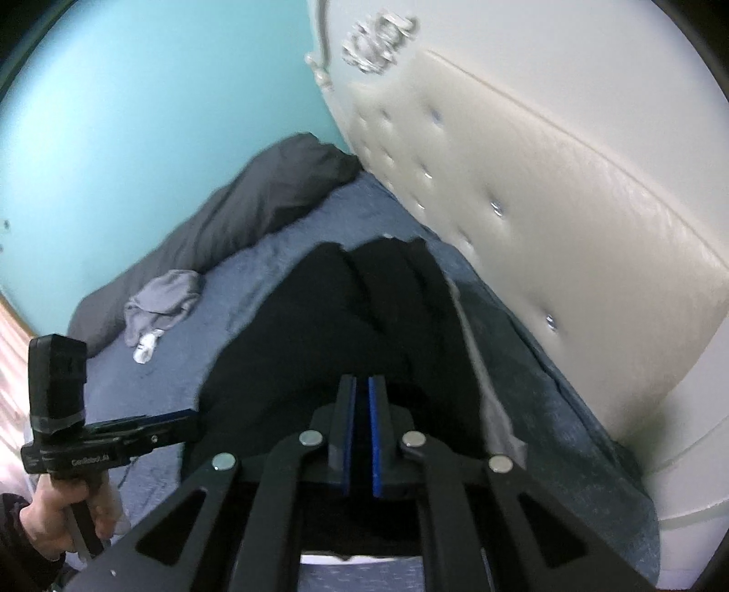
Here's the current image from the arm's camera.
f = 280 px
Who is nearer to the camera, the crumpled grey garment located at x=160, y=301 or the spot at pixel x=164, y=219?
the crumpled grey garment located at x=160, y=301
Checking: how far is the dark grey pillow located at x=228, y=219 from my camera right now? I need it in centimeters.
about 87.3 centimetres
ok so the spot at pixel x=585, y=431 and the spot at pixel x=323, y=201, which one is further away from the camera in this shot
the spot at pixel x=323, y=201
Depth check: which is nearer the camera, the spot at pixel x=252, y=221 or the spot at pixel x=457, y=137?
the spot at pixel x=457, y=137
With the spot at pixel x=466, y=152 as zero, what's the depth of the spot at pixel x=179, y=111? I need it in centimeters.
about 50.7 centimetres
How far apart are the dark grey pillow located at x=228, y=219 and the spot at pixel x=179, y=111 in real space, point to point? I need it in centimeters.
about 62.9 centimetres
